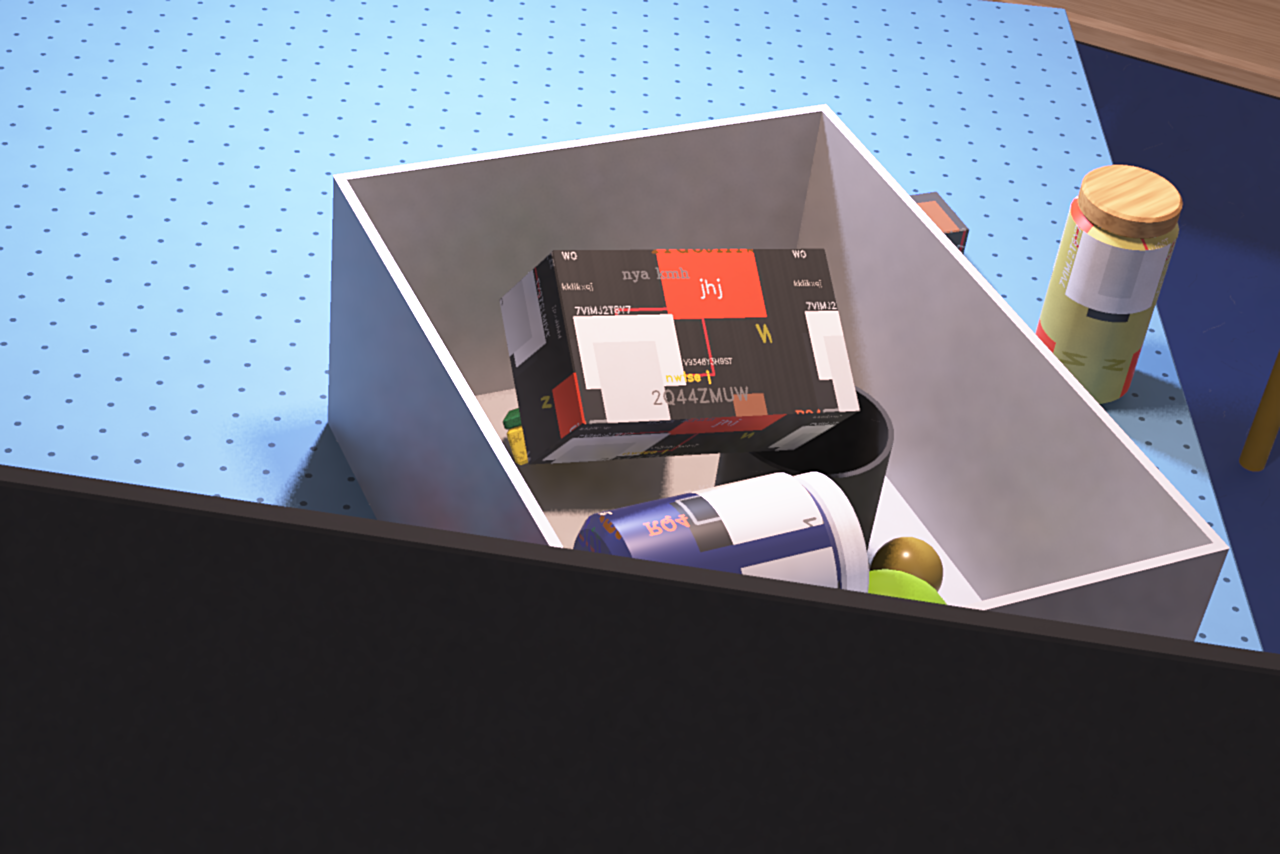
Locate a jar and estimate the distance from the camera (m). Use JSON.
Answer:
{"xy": [1109, 276], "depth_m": 1.294}

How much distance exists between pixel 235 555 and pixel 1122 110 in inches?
99.26

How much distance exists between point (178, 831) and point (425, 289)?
0.633 m

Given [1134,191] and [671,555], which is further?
[1134,191]

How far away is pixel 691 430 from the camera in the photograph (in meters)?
1.063

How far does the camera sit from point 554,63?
161.6cm

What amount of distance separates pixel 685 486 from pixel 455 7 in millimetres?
568

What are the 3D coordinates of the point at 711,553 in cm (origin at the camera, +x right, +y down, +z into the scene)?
(3.3, 5.8, 100.1)

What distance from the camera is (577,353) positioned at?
1.024 meters

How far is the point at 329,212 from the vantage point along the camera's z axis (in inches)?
56.47

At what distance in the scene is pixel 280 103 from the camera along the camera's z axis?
5.025 feet

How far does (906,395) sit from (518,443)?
0.224 meters

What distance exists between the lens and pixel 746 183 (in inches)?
50.46

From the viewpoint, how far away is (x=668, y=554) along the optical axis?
99.5cm

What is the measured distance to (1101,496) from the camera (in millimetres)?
1082

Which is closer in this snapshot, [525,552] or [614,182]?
[525,552]

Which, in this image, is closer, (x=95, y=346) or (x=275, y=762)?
(x=275, y=762)

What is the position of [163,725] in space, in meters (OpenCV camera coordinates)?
(-0.131, 0.082, 0.601)
